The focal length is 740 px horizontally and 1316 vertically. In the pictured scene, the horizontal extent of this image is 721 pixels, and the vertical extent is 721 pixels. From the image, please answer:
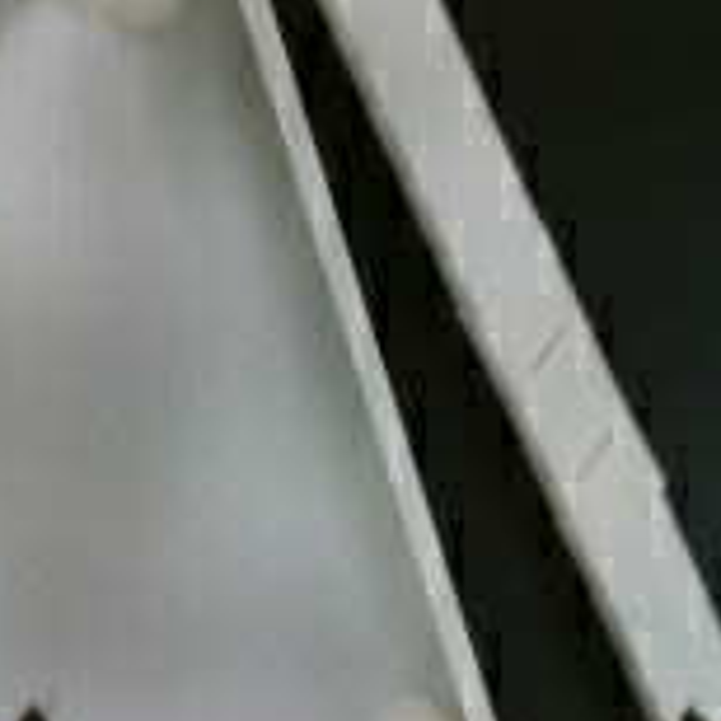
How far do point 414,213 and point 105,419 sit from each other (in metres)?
0.10

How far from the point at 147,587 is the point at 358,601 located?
6.5 cm

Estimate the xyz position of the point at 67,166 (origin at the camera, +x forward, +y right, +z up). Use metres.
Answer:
(0.216, -0.086, 0.032)

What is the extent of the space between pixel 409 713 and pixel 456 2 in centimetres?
12.1

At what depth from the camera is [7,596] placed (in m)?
0.22

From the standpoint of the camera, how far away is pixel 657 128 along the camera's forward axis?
0.739ft

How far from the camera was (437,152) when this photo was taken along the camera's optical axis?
0.19m

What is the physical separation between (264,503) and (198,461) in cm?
2.1

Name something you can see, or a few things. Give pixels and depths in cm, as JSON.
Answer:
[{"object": "dark worktop", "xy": [681, 166], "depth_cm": 22.6}]

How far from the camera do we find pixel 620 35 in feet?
0.73

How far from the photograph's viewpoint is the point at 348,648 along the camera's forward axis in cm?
22.6

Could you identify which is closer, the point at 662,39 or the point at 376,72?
the point at 376,72

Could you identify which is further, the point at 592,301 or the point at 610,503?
the point at 592,301

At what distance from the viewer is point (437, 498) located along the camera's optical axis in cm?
22.8

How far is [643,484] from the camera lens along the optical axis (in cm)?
20.1

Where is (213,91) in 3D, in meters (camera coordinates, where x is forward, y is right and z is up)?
(0.216, -0.043, 0.044)

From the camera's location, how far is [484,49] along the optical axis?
0.22 metres
